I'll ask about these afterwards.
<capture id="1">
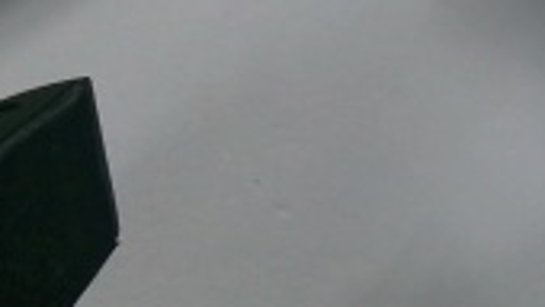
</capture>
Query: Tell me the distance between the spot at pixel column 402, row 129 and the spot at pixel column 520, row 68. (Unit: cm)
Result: Roughly 3.4 centimetres
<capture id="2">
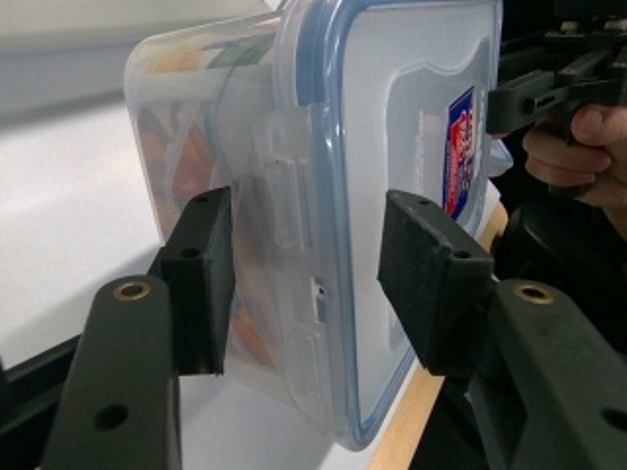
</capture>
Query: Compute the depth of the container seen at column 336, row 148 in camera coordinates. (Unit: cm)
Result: Roughly 9.7 centimetres
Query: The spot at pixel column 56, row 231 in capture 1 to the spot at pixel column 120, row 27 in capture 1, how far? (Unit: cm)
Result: Roughly 12.2 centimetres
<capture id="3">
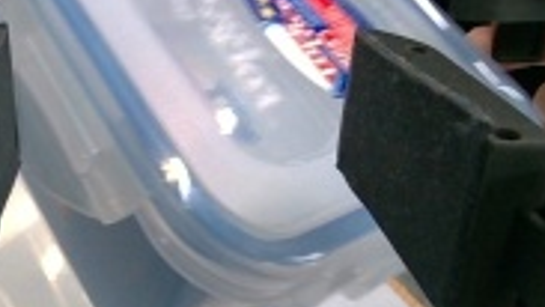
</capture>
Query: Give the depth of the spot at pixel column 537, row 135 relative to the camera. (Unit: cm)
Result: Roughly 8.1 centimetres
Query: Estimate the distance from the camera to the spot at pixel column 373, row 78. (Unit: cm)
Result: Roughly 10.6 centimetres
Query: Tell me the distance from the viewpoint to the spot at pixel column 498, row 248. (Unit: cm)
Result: Roughly 8.6 centimetres
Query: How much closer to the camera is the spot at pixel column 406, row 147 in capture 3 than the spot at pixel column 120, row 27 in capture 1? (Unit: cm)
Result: 10.3 centimetres
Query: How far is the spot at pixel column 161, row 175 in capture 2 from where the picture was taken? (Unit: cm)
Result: Roughly 15.1 centimetres
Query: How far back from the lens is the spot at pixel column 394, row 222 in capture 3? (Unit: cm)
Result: Roughly 10.0 centimetres
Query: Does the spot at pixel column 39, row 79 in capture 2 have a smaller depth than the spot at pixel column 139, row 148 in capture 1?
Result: No
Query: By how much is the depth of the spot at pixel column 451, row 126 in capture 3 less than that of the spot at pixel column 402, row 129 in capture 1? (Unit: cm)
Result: 7.6 centimetres
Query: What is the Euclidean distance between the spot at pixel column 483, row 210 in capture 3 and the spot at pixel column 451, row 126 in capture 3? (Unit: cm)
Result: Roughly 1.1 centimetres
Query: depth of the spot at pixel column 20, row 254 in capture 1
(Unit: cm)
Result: Roughly 8.1 centimetres
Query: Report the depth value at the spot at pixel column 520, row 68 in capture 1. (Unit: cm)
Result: Roughly 16.4 centimetres
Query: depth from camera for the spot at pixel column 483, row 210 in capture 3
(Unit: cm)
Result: Roughly 8.3 centimetres
